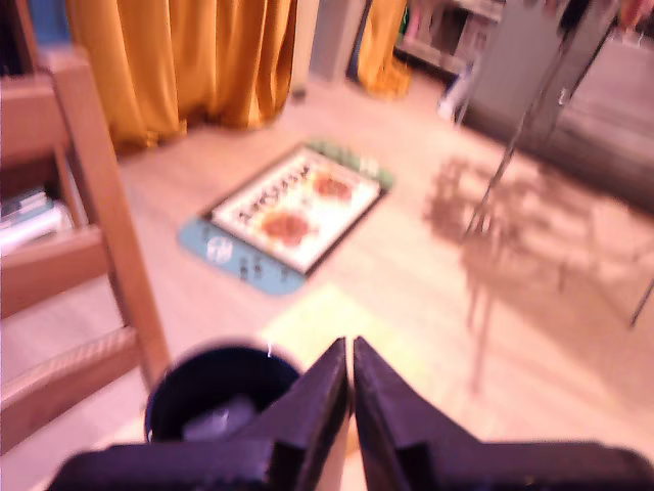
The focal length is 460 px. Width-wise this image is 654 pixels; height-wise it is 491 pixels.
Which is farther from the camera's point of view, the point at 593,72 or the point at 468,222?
the point at 468,222

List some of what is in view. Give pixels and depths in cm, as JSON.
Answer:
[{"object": "pale wood floor", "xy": [409, 275], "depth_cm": 140.2}, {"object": "colourful flat board game box", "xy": [292, 211], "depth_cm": 152.6}]

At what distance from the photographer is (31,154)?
0.34 meters

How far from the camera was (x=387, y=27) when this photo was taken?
2.08 metres

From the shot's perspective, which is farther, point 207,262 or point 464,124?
point 464,124

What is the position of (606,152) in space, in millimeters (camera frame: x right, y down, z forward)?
(1099, -384, 1847)

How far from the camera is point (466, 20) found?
2.16 metres

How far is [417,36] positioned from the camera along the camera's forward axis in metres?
2.33

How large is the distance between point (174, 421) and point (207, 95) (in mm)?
1689

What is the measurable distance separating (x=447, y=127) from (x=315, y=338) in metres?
1.93

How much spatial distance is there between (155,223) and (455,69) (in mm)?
1678

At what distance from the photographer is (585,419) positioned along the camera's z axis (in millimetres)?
1130

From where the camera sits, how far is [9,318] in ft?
1.25

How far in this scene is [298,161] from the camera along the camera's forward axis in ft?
5.71

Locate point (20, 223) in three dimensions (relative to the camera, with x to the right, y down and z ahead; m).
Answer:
(-0.748, -0.063, 1.121)

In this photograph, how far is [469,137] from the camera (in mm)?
2086

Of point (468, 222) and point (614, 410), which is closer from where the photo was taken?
point (614, 410)

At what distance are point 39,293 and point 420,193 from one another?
4.824 ft
